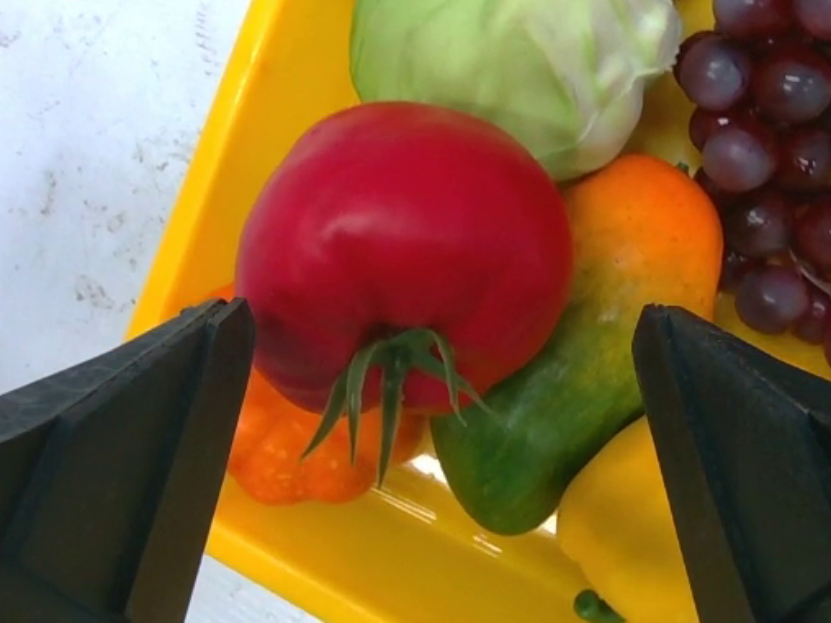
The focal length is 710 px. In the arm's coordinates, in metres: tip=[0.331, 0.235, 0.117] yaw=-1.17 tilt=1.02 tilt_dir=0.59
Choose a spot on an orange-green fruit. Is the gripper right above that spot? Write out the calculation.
Orange-green fruit: at (516, 450)
Spot straight below the gripper: (441, 316)
Gap right in the picture ~ 0.005 m
Gap up in the picture ~ -0.037 m
Picture right, in the arm's axes = (cos(yaw), sin(yaw)) = (cos(-1.17), sin(-1.17)) = (0.390, -0.921)
Picture up, in the arm's axes = (-sin(yaw), cos(yaw)) = (0.921, 0.390)
Move = gap right * picture right + gap up * picture up = 0.005 * (0.390, -0.921) + (-0.037) * (0.921, 0.390) = (-0.032, -0.019) m
Target = tip + move = (0.331, 0.235) + (-0.032, -0.019) = (0.299, 0.216) m
Distance to move = sqrt((-0.032)**2 + (-0.019)**2) = 0.037 m
Lined up (within 0.02 m)? 0.037 >= 0.02, so no
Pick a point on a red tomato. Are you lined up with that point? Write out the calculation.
Red tomato: at (406, 237)
Spot straight below the gripper: (441, 316)
Gap right in the picture ~ -0.005 m
Gap up in the picture ~ 0.016 m
Picture right, in the arm's axes = (cos(yaw), sin(yaw)) = (cos(-1.17), sin(-1.17)) = (0.390, -0.921)
Picture up, in the arm's axes = (-sin(yaw), cos(yaw)) = (0.921, 0.390)
Move = gap right * picture right + gap up * picture up = -0.005 * (0.390, -0.921) + 0.016 * (0.921, 0.390) = (0.013, 0.011) m
Target = tip + move = (0.331, 0.235) + (0.013, 0.011) = (0.344, 0.246) m
Distance to move = sqrt(0.013**2 + 0.011**2) = 0.017 m
Lined up (within 0.02 m)? 0.017 < 0.02, so yes
